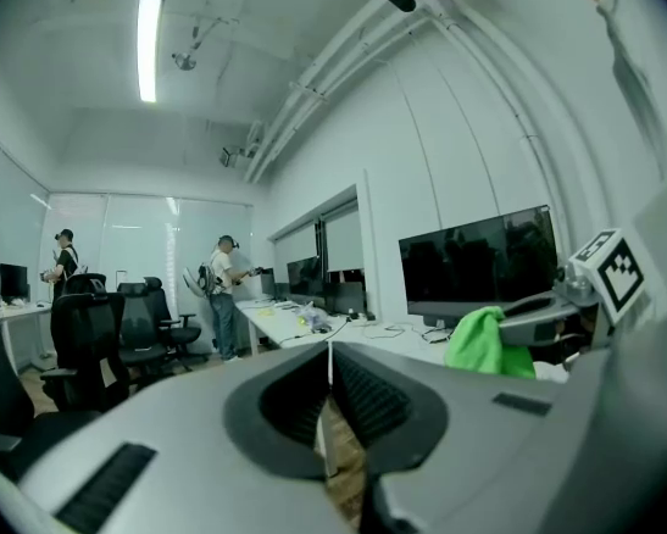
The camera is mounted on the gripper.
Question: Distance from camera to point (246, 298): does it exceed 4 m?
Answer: no

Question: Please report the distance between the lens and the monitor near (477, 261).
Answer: 0.58 m

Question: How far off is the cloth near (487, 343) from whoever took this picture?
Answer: 0.17 m

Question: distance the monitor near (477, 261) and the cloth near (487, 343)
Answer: 0.55 m

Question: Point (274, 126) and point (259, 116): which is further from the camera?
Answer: point (259, 116)

